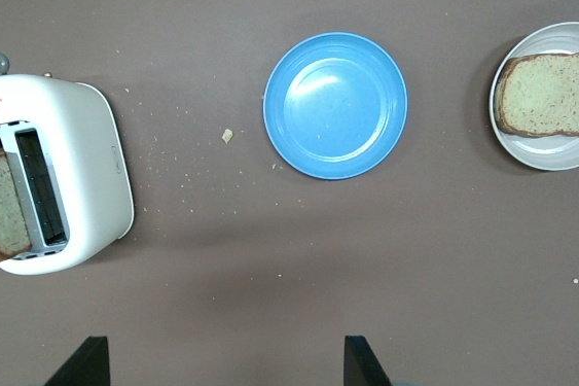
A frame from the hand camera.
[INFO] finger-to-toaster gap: 37.4 cm.
